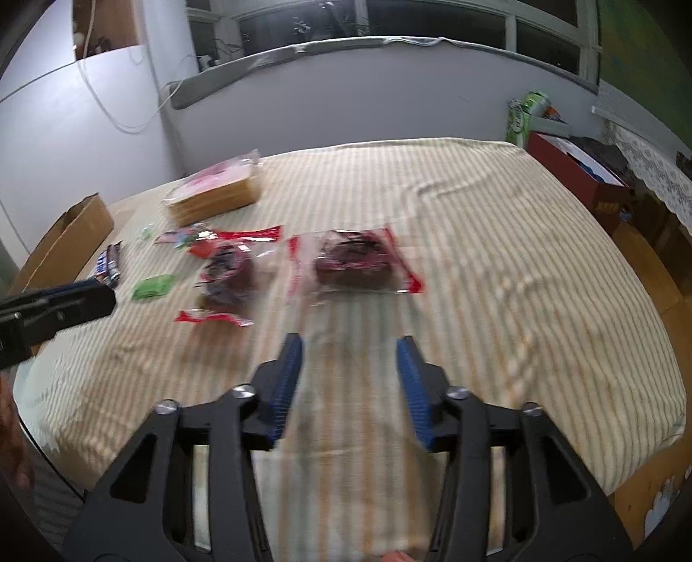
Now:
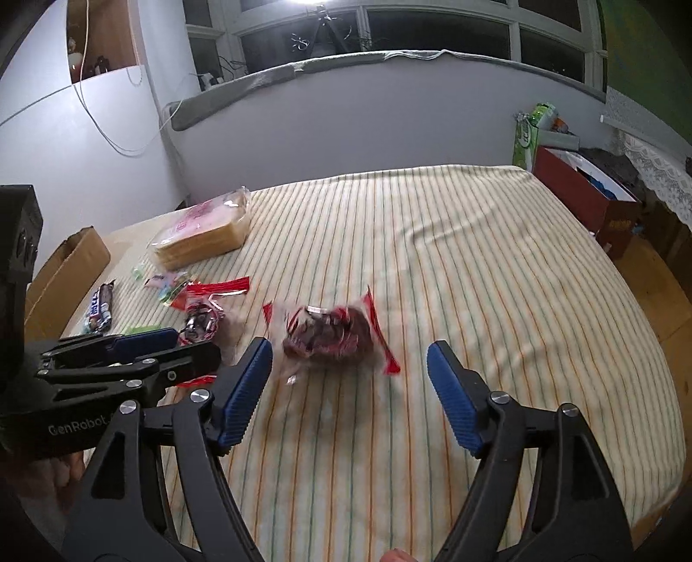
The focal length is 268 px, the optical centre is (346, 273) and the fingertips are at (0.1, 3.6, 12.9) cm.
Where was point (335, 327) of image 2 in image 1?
[364, 245]
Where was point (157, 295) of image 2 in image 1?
[170, 248]
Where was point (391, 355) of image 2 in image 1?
[412, 276]
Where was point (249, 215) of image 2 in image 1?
[261, 176]
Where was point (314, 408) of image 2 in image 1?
[342, 326]
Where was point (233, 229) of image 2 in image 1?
[249, 184]
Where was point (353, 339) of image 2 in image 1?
[381, 258]
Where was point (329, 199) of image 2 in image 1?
[337, 162]
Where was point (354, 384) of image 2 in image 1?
[378, 303]
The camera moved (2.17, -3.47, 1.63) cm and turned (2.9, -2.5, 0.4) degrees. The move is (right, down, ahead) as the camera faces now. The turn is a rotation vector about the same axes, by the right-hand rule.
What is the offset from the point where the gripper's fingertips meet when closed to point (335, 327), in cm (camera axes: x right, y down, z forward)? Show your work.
In image 1: (364, 245)
Lens distortion: small
With the camera's turn undone = (364, 245) rotated by (-2.9, 2.5, -0.4) degrees = (376, 258)
Parallax in y = 258 - 327 = -69 px
Pixels from centre = 258 - 273 = -15 px
Depth = (focal length × move down - pixels from centre × move ahead) / parallax = (268 × (-3.47) - (-15) × 1.63) / (-69) = (-929.96 - (-24.45)) / (-69) = -905.51 / (-69) = 13.1 cm
Right of the camera = (x - centre x) × depth / focal length = (335 - 346) × 13.1 / 268 = -0.5 cm
Down from the camera = (y - centre y) × depth / focal length = (327 - 273) × 13.1 / 268 = 2.6 cm
From the fingertips = (right, down, depth) - fingertips = (-0.5, 2.6, 13.1) - (0.1, 3.6, 12.9) = (-0.6, -1.0, 0.2) cm
Between the fingers? yes
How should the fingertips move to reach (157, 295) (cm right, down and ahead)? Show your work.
In image 1: (170, 248)
Lens distortion: too large to triangulate
Depth by eye ≈ 22.1 cm
Right of the camera ≈ -19.2 cm
Down from the camera ≈ 2.3 cm
From the fingertips = (right, down, depth) - fingertips = (-19.2, 2.3, 22.1) - (0.1, 3.6, 12.9) = (-19.3, -1.3, 9.2) cm
Between the fingers? no
